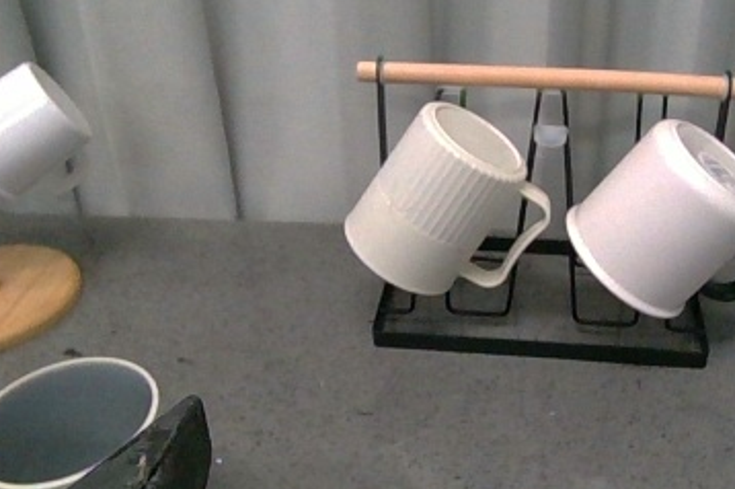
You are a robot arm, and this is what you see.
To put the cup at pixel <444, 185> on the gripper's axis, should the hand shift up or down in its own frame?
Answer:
Go down.
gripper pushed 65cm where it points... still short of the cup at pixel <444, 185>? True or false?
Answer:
False.
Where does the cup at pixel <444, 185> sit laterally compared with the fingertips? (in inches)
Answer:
Approximately 0.7in left.
